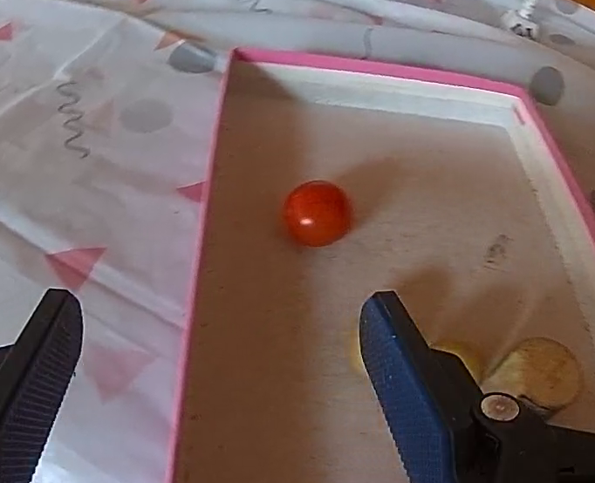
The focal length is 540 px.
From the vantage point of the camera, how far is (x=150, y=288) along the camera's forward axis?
0.213 metres

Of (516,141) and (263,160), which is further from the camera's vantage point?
(516,141)

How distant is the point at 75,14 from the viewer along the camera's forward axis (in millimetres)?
339

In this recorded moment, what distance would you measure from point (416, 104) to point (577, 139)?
0.434 feet

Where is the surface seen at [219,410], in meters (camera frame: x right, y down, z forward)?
(-0.026, 0.061, 0.183)

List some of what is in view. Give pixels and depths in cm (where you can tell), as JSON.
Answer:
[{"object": "pink-edged tray", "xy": [588, 239], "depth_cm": 24.1}, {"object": "red tomato-like fruit", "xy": [316, 213], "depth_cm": 22.5}, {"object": "yellowish fruit", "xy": [457, 350]}]

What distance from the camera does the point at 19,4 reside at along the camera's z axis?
13.64 inches

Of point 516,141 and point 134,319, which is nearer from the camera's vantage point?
point 134,319

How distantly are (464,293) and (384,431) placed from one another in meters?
0.079

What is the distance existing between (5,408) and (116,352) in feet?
0.401

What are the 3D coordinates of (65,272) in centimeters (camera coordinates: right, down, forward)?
(-9.5, 1.5, 20.8)

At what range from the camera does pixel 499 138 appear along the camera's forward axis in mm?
317

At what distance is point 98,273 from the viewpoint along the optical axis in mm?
212

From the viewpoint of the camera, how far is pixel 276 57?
29.5cm

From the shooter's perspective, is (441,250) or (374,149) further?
(374,149)

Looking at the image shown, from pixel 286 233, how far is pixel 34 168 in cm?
13.0

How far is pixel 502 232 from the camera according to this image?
0.266 meters

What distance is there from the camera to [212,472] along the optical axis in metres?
0.168
